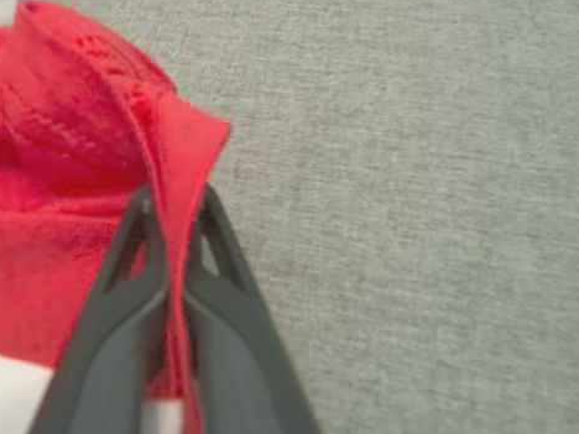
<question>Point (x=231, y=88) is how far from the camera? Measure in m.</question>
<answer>0.166 m</answer>
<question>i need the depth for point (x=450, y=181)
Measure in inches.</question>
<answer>6.0 in</answer>
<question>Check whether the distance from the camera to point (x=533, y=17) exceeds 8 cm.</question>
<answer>yep</answer>
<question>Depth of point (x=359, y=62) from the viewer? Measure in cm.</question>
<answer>17.4 cm</answer>
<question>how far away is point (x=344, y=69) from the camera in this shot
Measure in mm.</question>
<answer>172 mm</answer>
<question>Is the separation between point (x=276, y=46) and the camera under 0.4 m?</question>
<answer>yep</answer>
